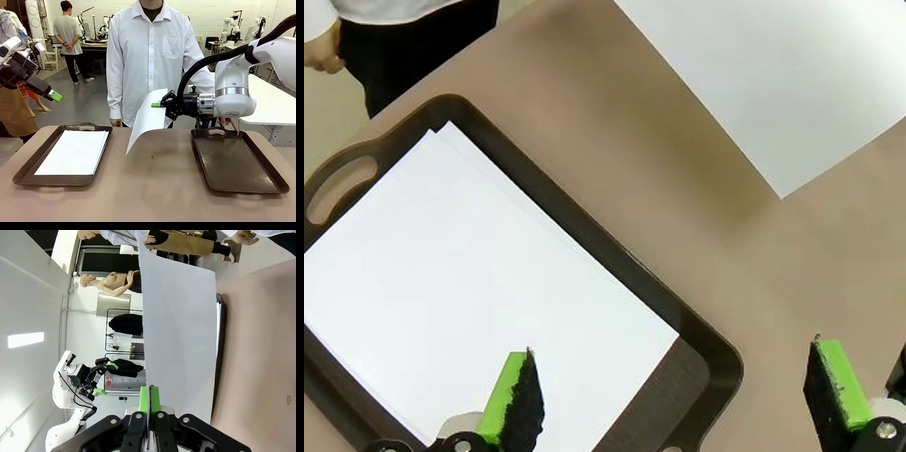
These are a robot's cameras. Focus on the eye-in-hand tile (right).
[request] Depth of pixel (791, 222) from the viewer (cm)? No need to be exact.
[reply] 52cm
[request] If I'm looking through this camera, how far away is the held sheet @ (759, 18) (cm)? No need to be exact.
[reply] 34cm
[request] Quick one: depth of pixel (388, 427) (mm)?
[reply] 371mm
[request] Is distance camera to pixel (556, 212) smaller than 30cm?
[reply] no
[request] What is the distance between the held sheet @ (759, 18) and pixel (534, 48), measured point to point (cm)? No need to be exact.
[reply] 27cm
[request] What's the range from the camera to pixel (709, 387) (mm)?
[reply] 440mm
